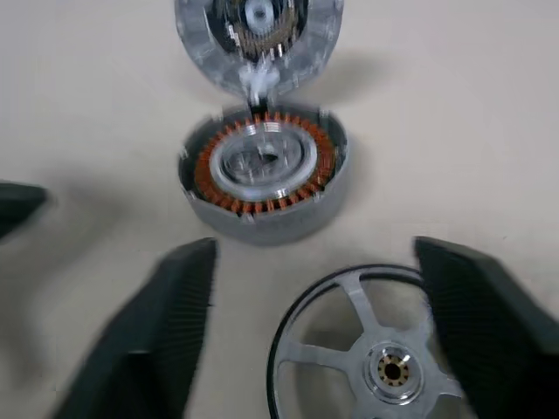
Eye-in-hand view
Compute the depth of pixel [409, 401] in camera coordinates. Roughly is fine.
That's 10 cm.
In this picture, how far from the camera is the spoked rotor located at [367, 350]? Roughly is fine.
It's about 11 cm away.
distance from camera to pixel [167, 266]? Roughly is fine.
Maybe 8 cm.
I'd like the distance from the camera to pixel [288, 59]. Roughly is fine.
It's about 20 cm away.
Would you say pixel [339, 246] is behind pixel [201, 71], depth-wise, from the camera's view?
No
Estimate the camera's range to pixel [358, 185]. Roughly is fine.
19 cm from the camera.
